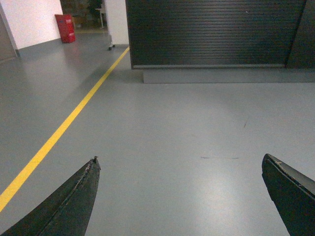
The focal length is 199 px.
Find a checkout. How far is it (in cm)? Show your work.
Location: (211, 32)
Opposite edges: (128, 32), (293, 32)
Size in the image = 293 - 128 = 165 px
Real size: about 125.6 cm
Depth = focal length * real size / size in the image = 199 * 125.6 / 165 = 151.5 cm
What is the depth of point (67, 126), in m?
1.246
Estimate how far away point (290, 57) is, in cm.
155.4
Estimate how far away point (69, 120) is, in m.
1.314
